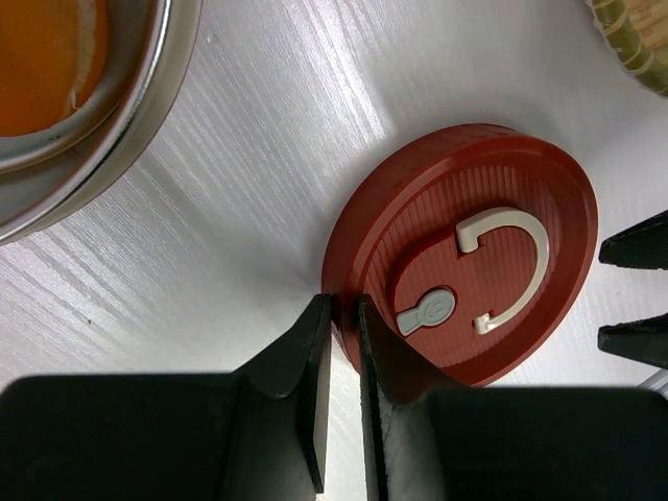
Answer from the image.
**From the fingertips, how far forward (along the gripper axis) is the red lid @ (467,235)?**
1.7 centimetres

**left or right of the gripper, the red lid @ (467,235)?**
Right

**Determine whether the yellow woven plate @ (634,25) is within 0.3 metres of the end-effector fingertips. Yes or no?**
Yes

